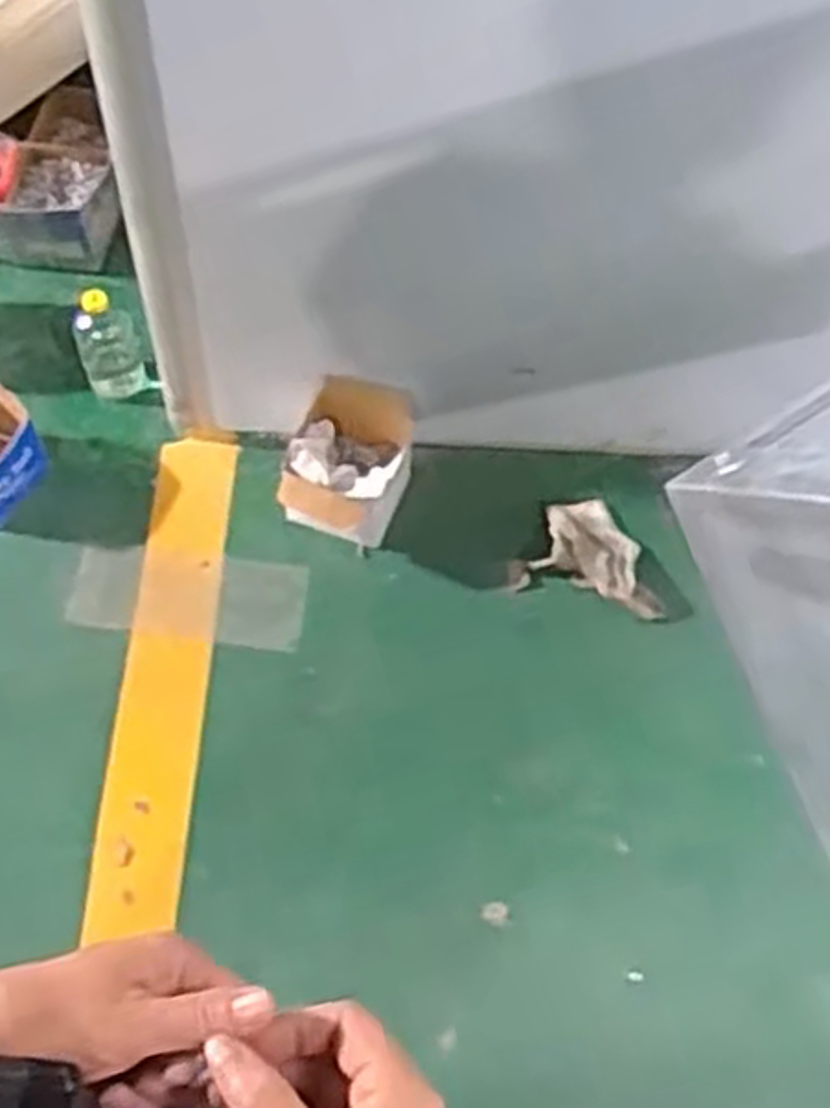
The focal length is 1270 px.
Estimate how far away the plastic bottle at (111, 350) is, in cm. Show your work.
Edge pixels: (88, 288), (126, 399)
True size ≈ 15.6 cm
Apparent size = sqrt((126 - 88)^2 + (399 - 288)^2) = 117 px
Distance = focal length * true size / apparent size = 1270 * 15.6 / 117 = 169.3 cm
